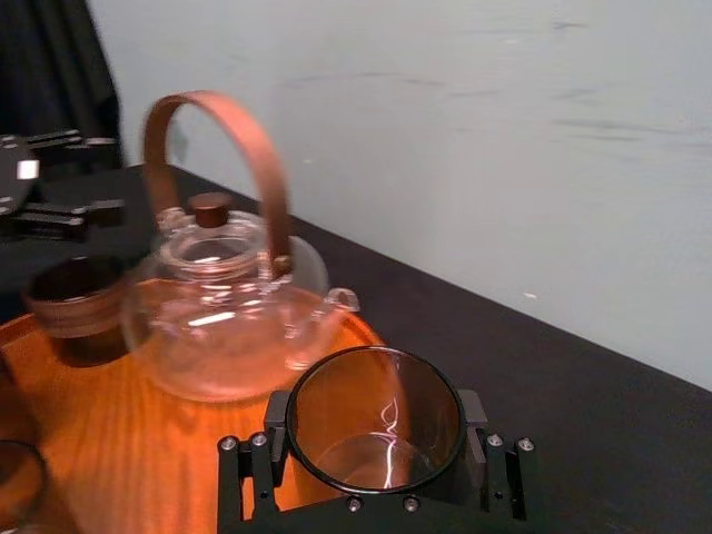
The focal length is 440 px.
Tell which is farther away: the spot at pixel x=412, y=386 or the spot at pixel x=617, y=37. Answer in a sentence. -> Between the spot at pixel x=412, y=386 and the spot at pixel x=617, y=37, the more distant from the lens is the spot at pixel x=617, y=37.
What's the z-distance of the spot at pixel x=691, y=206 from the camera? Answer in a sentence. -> The z-distance from the camera to the spot at pixel x=691, y=206 is 28.1 cm.
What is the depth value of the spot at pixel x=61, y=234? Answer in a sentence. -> From the lens, the spot at pixel x=61, y=234 is about 29.1 cm away.
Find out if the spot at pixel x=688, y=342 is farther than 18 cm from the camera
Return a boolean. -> True
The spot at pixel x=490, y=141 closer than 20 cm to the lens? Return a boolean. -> False
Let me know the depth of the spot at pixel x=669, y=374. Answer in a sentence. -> Relative to the camera, the spot at pixel x=669, y=374 sits at a depth of 31.8 cm.
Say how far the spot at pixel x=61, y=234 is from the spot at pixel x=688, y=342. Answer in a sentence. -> The spot at pixel x=61, y=234 and the spot at pixel x=688, y=342 are 44.3 cm apart.
